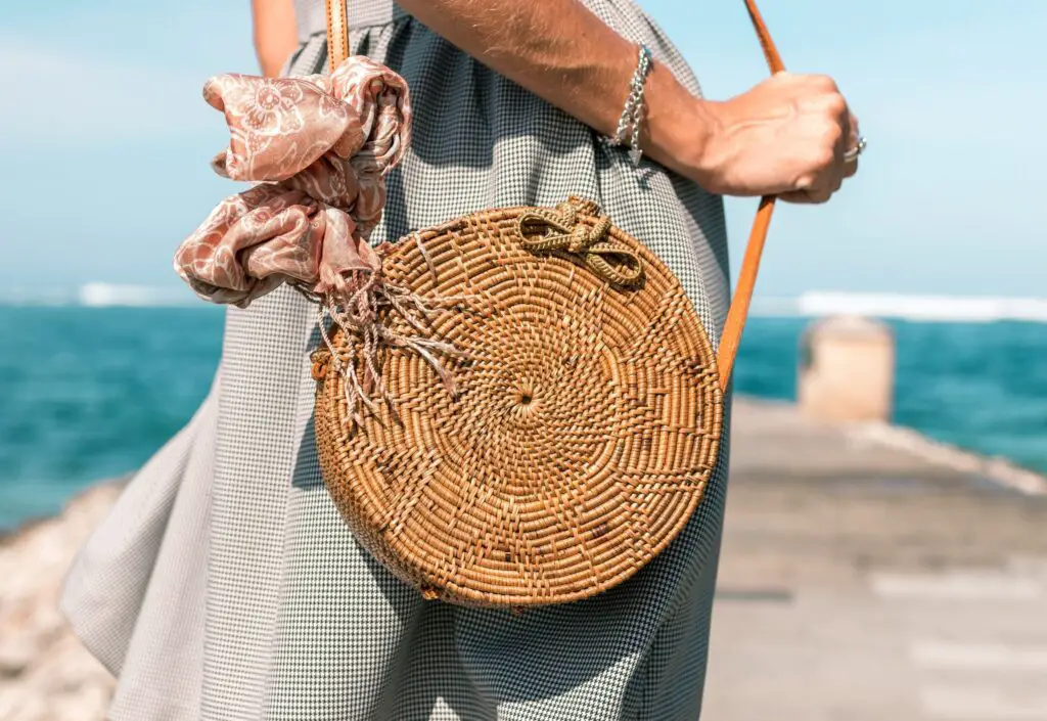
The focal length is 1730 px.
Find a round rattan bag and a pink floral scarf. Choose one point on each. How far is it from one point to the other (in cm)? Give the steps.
Round rattan bag: at (527, 413), depth ≈ 82.8 cm
Pink floral scarf: at (299, 181), depth ≈ 81.9 cm
Gap in the image plane ≈ 15.5 cm
Depth gap = 82.8 − 81.9 = 0.9 cm
Straight-line distance = √(gap in the image plane² + depth gap²) = √(15.5² + 0.9²) = 15.5 cm
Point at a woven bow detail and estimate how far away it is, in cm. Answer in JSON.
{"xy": [580, 240], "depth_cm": 83.1}
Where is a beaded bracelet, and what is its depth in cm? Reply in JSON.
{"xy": [634, 108], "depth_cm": 89.3}
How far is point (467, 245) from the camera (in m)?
0.828
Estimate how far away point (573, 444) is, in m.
0.825
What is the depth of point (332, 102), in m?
0.803
